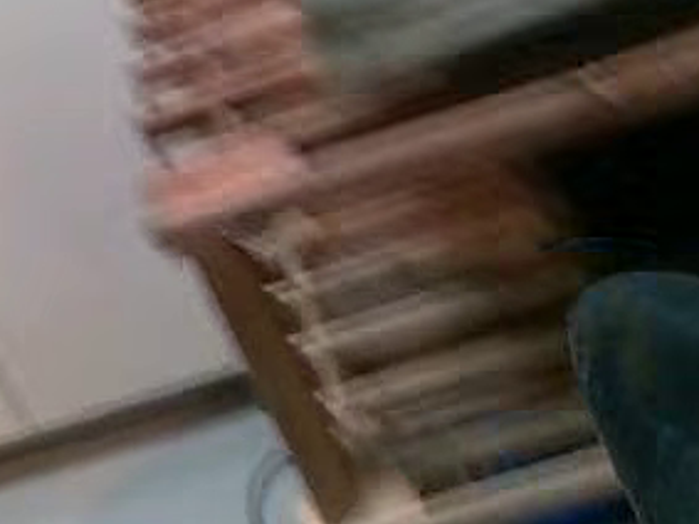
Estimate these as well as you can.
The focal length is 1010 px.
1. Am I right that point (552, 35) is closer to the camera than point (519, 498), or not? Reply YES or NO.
YES
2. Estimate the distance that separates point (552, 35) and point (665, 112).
2.1 in
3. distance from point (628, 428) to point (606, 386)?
0.2 in
